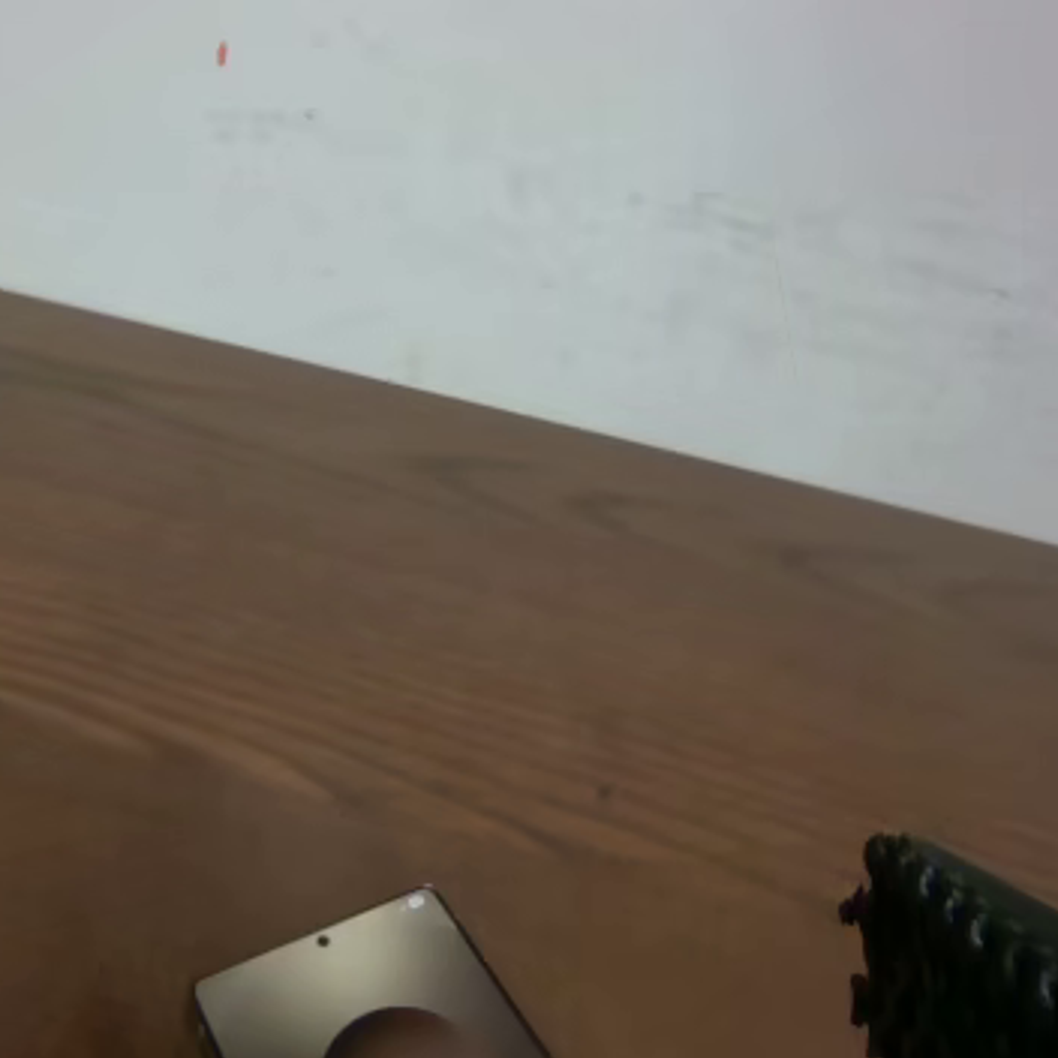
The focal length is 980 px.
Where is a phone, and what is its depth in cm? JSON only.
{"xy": [371, 1002], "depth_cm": 25.4}
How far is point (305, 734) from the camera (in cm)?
34.5
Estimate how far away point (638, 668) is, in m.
0.42
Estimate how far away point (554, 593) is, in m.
0.46
